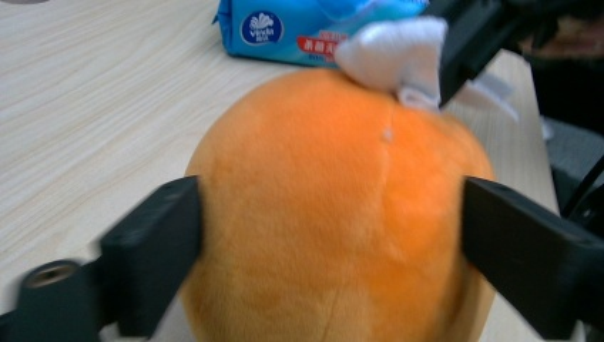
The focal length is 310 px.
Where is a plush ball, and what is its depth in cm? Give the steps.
Position in the image: (332, 167)
Endpoints: (202, 205), (460, 205)
Size in pixels = 460 - 202 = 258 px
Actual size ≈ 7.2 cm
Depth = focal length * actual size / size in pixels = 310 * 7.2 / 258 = 8.7 cm
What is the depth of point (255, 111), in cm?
9.2
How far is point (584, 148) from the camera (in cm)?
140.2
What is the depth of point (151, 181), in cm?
18.3
